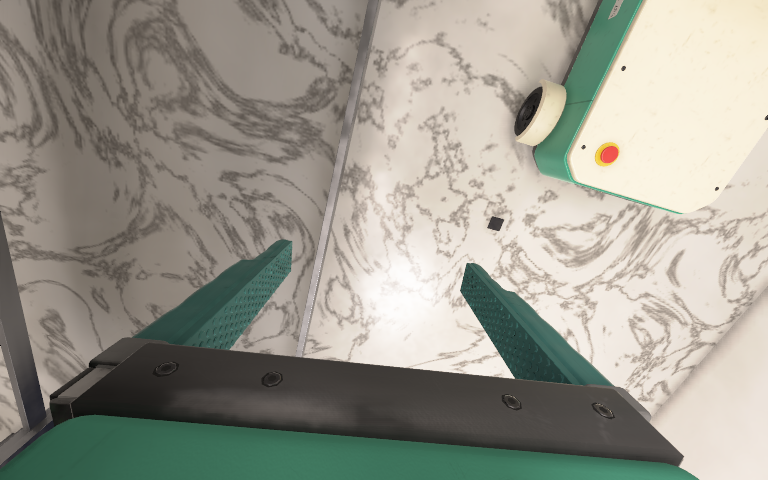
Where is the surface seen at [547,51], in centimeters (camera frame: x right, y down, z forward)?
(40.8, -47.0, 69.1)

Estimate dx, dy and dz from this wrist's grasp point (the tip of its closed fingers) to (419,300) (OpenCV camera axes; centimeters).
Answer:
(12.6, 18.8, 74.5)

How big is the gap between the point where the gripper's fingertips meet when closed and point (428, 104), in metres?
0.662

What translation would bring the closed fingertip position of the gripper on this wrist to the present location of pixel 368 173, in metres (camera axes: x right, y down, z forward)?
(-0.041, -0.212, 0.593)

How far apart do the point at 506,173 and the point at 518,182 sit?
0.047m

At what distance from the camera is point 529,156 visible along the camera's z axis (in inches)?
30.74

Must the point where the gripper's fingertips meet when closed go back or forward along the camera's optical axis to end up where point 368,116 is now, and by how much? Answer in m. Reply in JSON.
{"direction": "forward", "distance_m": 0.539}

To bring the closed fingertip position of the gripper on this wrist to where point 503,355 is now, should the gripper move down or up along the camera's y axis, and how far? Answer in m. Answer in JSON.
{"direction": "down", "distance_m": 0.039}

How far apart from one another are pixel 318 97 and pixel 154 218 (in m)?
0.629

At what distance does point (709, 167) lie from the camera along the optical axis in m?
0.576

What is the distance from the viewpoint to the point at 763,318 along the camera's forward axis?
913 mm

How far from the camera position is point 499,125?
0.753m

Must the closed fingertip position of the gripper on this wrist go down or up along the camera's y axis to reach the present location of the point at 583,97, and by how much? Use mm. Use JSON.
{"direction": "up", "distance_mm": 312}

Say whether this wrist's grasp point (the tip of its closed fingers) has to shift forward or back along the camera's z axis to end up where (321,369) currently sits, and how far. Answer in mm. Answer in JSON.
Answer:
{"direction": "back", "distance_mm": 137}

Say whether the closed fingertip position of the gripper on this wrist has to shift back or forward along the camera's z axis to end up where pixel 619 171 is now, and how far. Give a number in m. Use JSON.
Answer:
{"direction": "forward", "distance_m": 0.373}

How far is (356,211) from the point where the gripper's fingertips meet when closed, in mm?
648

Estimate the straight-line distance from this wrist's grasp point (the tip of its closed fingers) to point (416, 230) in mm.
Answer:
664

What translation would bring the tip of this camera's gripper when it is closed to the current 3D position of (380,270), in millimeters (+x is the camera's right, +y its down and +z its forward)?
(-8, 80, 704)

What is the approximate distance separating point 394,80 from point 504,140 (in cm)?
33.9

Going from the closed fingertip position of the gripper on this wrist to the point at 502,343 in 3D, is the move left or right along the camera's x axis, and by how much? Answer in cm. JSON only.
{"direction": "right", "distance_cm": 6.5}
